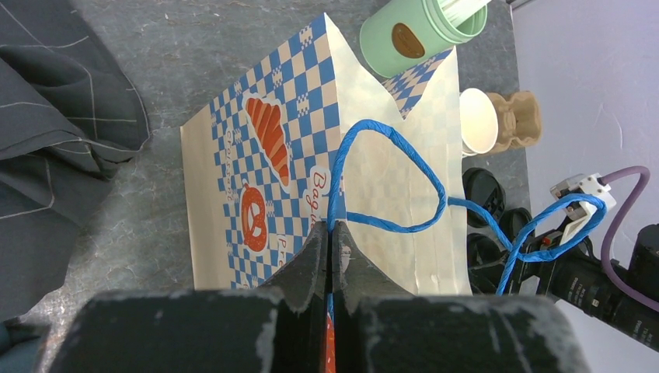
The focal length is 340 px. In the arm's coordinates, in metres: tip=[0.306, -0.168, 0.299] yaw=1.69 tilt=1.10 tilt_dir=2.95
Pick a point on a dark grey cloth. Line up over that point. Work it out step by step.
Dark grey cloth: pixel (74, 130)
Going straight down, the gripper lands at: (275, 230)
Gap right in the picture ≈ -0.119 m
Gap up in the picture ≈ 0.077 m
Picture right, in the arm's axes = (cos(yaw), sin(yaw)) = (cos(1.69), sin(1.69)) = (-0.119, 0.993)
Picture up, in the arm's axes = (-sin(yaw), cos(yaw)) = (-0.993, -0.119)
Move = gap right × picture right + gap up × picture up = -0.119 × (-0.119, 0.993) + 0.077 × (-0.993, -0.119) = (-0.062, -0.127) m
Goal = tip + move = (0.306, -0.168) + (-0.062, -0.127) = (0.244, -0.295) m
Distance to move = √((-0.062)² + (-0.127)²) = 0.141 m
Lined up before moving (within 0.02 m)? 0.141 ≥ 0.02, so no
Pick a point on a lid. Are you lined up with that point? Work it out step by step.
Lid: pixel (483, 189)
Going straight down, the gripper lands at: (275, 230)
Gap right in the picture ≈ 0.356 m
Gap up in the picture ≈ 0.056 m
Picture right, in the arm's axes = (cos(yaw), sin(yaw)) = (cos(1.69), sin(1.69)) = (-0.119, 0.993)
Picture up, in the arm's axes = (-sin(yaw), cos(yaw)) = (-0.993, -0.119)
Move = gap right × picture right + gap up × picture up = 0.356 × (-0.119, 0.993) + 0.056 × (-0.993, -0.119) = (-0.098, 0.347) m
Goal = tip + move = (0.306, -0.168) + (-0.098, 0.347) = (0.208, 0.179) m
Distance to move = √((-0.098)² + 0.347²) = 0.361 m
Lined up (within 0.02 m)? 0.361 ≥ 0.02, so no
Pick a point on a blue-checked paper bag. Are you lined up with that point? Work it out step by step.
Blue-checked paper bag: pixel (262, 137)
Going straight down, the gripper lands at: (275, 230)
Gap right in the picture ≈ -0.007 m
Gap up in the picture ≈ 0.059 m
Picture right, in the arm's axes = (cos(yaw), sin(yaw)) = (cos(1.69), sin(1.69)) = (-0.119, 0.993)
Picture up, in the arm's axes = (-sin(yaw), cos(yaw)) = (-0.993, -0.119)
Move = gap right × picture right + gap up × picture up = -0.007 × (-0.119, 0.993) + 0.059 × (-0.993, -0.119) = (-0.058, -0.014) m
Goal = tip + move = (0.306, -0.168) + (-0.058, -0.014) = (0.248, -0.182) m
Distance to move = √((-0.058)² + (-0.014)²) = 0.060 m
Lined up (within 0.02 m)? 0.060 ≥ 0.02, so no
